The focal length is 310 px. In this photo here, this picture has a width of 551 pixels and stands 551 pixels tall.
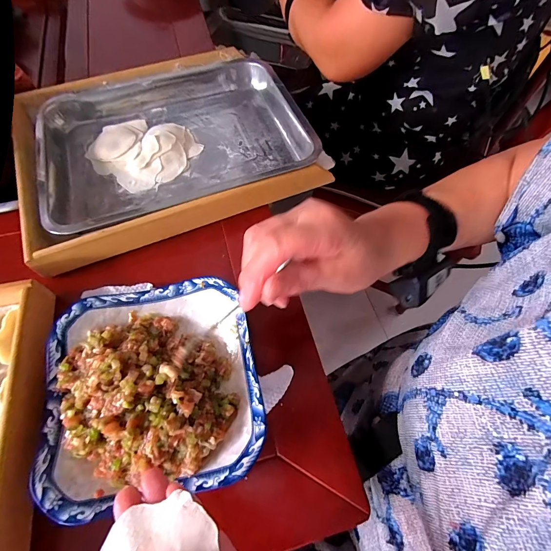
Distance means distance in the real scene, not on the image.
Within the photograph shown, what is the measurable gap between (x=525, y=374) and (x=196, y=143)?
0.453 m

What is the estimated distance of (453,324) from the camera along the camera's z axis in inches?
9.78

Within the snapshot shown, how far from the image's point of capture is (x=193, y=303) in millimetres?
324

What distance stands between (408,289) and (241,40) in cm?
112.6

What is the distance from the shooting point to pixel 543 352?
0.567ft

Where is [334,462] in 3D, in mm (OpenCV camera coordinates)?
(53, 169, 282)

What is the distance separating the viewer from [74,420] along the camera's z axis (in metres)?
0.255

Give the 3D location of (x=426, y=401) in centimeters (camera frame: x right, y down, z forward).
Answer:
(11.0, 9.2, 22.8)

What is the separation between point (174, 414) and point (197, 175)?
30.9 cm

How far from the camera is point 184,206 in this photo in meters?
0.364

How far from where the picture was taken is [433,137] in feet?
2.029

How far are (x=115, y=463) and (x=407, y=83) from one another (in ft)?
2.214

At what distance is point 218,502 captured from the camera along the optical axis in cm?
26.8

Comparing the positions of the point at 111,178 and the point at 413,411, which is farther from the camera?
the point at 111,178

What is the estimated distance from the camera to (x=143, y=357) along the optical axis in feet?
0.915

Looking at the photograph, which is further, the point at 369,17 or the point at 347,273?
the point at 369,17

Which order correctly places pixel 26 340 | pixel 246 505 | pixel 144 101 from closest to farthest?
1. pixel 246 505
2. pixel 26 340
3. pixel 144 101

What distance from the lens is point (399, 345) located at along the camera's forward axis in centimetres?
43.3

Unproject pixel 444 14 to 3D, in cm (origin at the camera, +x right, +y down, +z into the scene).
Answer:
(21.8, -33.6, 40.3)

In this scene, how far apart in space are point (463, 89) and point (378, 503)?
2.085 ft

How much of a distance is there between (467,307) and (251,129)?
382 millimetres

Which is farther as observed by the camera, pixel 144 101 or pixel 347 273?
pixel 144 101

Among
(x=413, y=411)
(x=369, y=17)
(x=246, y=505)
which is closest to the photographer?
(x=413, y=411)
